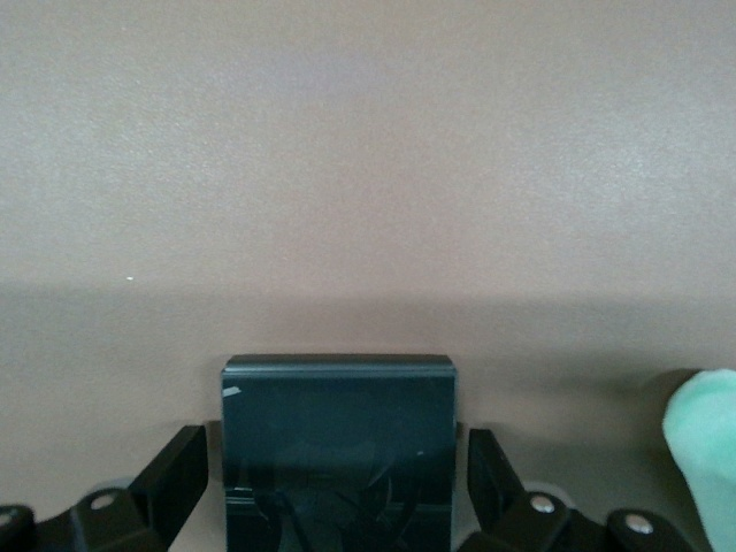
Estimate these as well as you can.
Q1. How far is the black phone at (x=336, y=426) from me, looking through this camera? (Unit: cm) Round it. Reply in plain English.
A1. Measured from the camera, the black phone at (x=336, y=426) is 14 cm away.

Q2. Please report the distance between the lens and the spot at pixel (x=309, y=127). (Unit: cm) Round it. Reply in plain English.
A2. In this image, the depth of the spot at pixel (x=309, y=127) is roughly 14 cm.

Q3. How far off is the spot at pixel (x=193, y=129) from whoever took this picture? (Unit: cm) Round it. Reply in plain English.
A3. The spot at pixel (x=193, y=129) lies at roughly 14 cm from the camera.

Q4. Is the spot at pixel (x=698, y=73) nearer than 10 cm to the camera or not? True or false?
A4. false

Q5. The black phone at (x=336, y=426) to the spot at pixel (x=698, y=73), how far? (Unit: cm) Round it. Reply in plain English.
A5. The spot at pixel (x=698, y=73) lies at a distance from the black phone at (x=336, y=426) of about 16 cm.

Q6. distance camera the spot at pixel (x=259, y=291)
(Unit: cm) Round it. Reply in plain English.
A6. Looking through the camera, the spot at pixel (x=259, y=291) is about 15 cm away.

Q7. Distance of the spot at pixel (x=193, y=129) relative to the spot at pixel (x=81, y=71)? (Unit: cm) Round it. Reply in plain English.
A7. Between the spot at pixel (x=81, y=71) and the spot at pixel (x=193, y=129), the distance is 4 cm.

